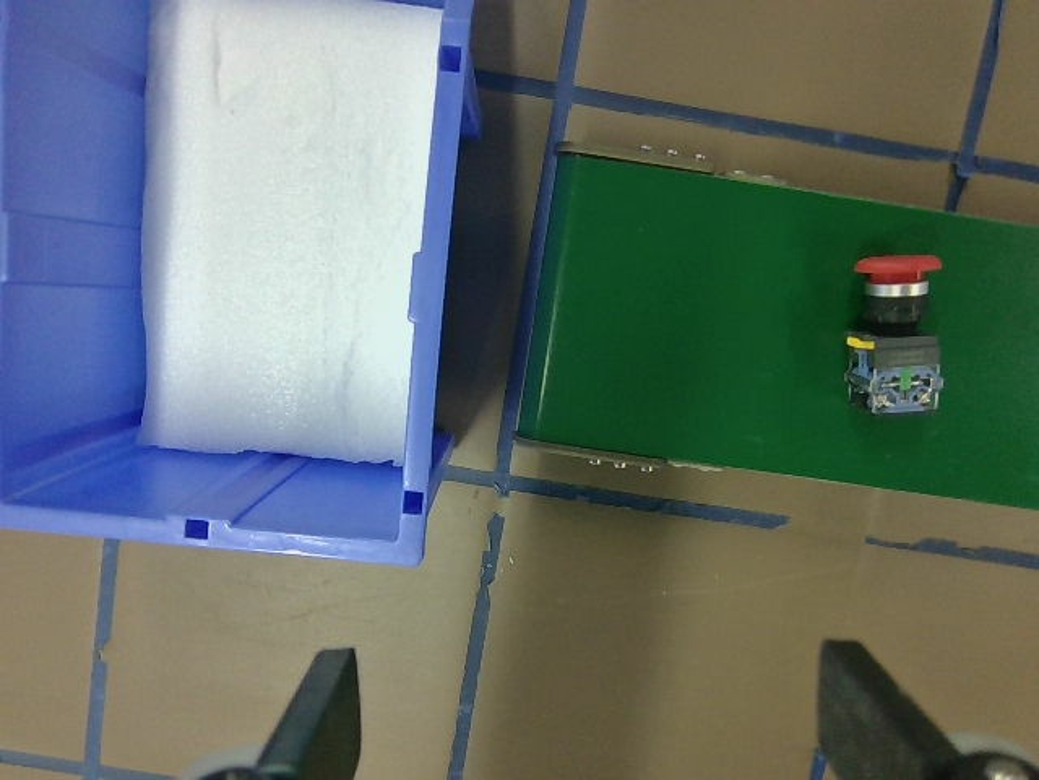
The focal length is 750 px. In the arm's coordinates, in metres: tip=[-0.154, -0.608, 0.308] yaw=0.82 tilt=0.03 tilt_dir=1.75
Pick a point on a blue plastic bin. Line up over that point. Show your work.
Blue plastic bin: pixel (77, 475)
Spot straight below the gripper: (538, 441)
Error right in the image: about -0.237 m
Error up in the image: about 0.003 m
Image right, in the arm's axes = (cos(yaw), sin(yaw)) = (cos(0.82), sin(0.82)) = (0.682, 0.731)
Image up, in the arm's axes = (-sin(yaw), cos(yaw)) = (-0.731, 0.682)
Move = error right * image right + error up * image up = -0.237 * (0.682, 0.731) + 0.003 * (-0.731, 0.682) = (-0.164, -0.171) m
Goal = tip + move = (-0.154, -0.608) + (-0.164, -0.171) = (-0.318, -0.779) m
Length of the move = sqrt((-0.164)^2 + (-0.171)^2) = 0.237 m
Lined up already (within 0.02 m)? 0.237 >= 0.02, so no
